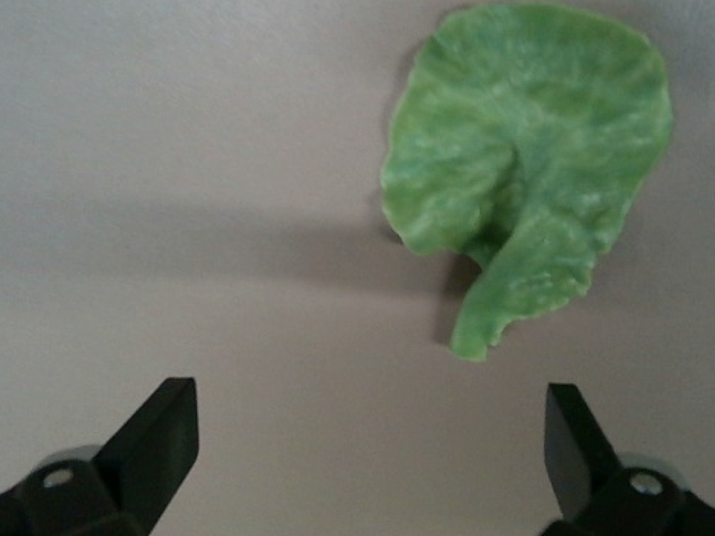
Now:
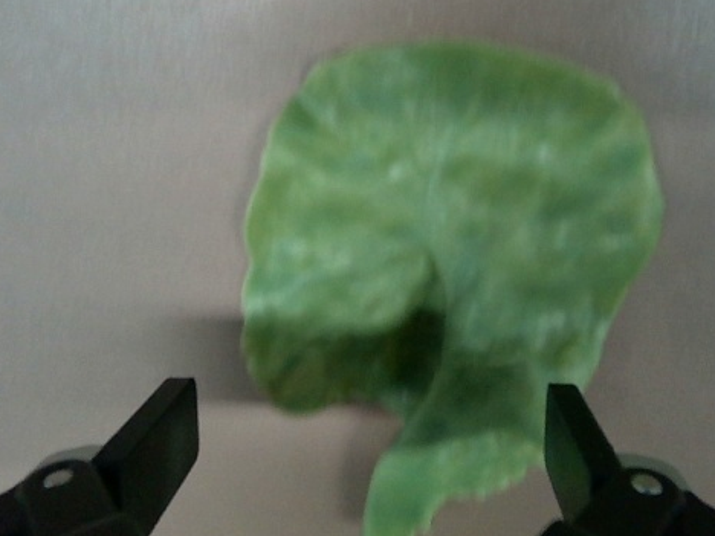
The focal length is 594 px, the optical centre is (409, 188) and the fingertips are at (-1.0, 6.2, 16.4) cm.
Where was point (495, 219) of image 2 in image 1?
[560, 123]
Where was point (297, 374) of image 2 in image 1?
[418, 226]
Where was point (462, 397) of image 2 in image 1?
[528, 246]
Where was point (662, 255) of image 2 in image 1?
[669, 155]
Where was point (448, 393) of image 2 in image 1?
[519, 243]
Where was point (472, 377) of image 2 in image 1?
[537, 233]
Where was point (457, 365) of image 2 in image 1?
[527, 224]
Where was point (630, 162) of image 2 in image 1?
[652, 87]
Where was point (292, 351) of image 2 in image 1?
[415, 211]
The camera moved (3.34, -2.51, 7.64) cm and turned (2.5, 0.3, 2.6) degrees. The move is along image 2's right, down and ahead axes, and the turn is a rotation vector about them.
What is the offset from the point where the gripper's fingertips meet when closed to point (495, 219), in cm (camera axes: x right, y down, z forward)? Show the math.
Same point in image 1: (560, 123)
Lens distortion: small
With the camera's turn undone = (560, 123) rotated by (-2.5, -0.3, -2.6) degrees = (554, 143)
Shift in y = 143 - 219 = -76 px
Pixels from centre = 143 - 188 = -45 px
Depth = (focal length * move down - pixels from centre * move ahead) / shift = (594 * (-2.51) - (-45) * 7.64) / (-76) = (-1490.94 - (-343.8)) / (-76) = -1147.14 / (-76) = 15.1 cm
Right of the camera = (x - centre x) * depth / focal length = (495 - 409) * 15.1 / 594 = 2.2 cm
Down from the camera = (y - centre y) * depth / focal length = (219 - 188) * 15.1 / 594 = 0.8 cm
From the fingertips = (right, down, depth) - fingertips = (2.2, 0.8, 15.1) - (-1.0, 6.2, 16.4) = (3.2, -5.4, -1.3) cm
Is that point where the fingertips would close? no
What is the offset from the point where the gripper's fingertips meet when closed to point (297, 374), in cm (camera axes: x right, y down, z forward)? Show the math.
Same point in image 1: (418, 226)
Lens distortion: small
With the camera's turn undone = (418, 226) rotated by (-2.5, -0.3, -2.6) degrees = (417, 252)
Shift in y = 252 - 374 = -122 px
Pixels from centre = 252 - 188 = 64 px
Depth = (focal length * move down - pixels from centre * move ahead) / shift = (594 * (-2.51) - 64 * 7.64) / (-122) = (-1490.94 - 488.96) / (-122) = -1979.9 / (-122) = 16.2 cm
Right of the camera = (x - centre x) * depth / focal length = (297 - 409) * 16.2 / 594 = -3.1 cm
Down from the camera = (y - centre y) * depth / focal length = (374 - 188) * 16.2 / 594 = 5.1 cm
From the fingertips = (right, down, depth) - fingertips = (-3.1, 5.1, 16.2) - (-1.0, 6.2, 16.4) = (-2.1, -1.1, -0.2) cm
Is that point where the fingertips would close? maybe
